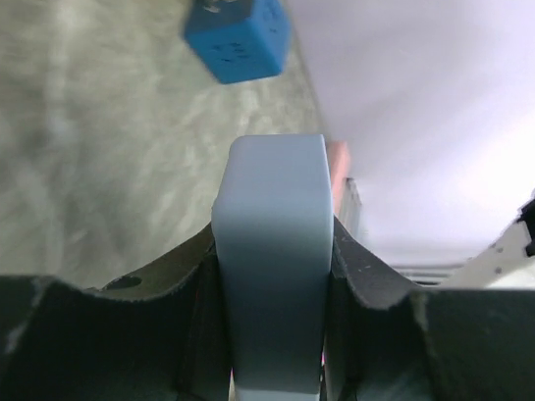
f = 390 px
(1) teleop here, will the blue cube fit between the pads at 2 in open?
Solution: nope
